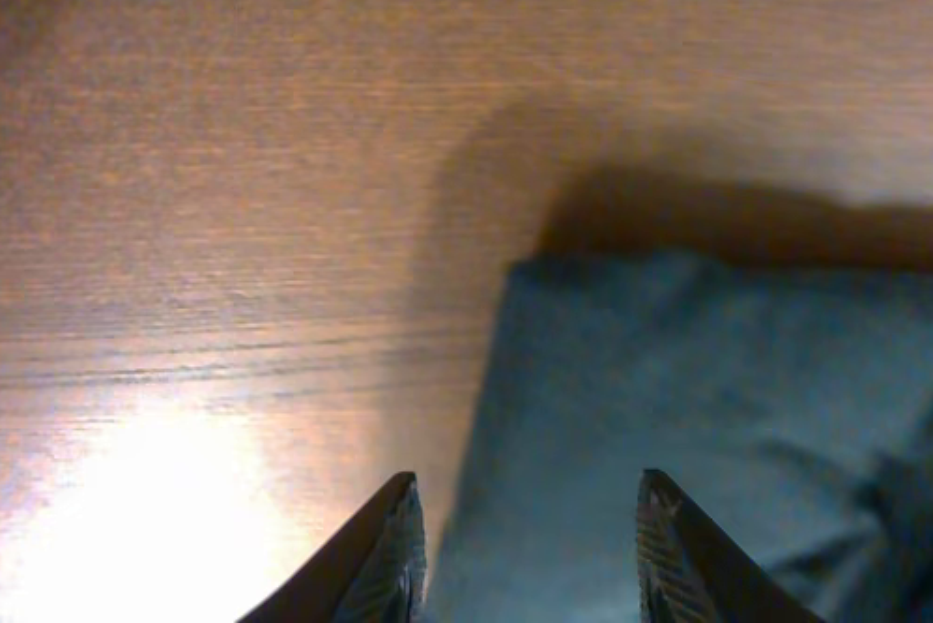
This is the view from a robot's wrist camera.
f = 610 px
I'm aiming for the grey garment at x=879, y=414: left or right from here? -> right
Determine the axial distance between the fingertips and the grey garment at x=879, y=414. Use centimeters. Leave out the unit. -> 8.5
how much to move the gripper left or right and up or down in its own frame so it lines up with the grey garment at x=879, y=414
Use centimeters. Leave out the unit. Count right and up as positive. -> (11.1, -4.9)
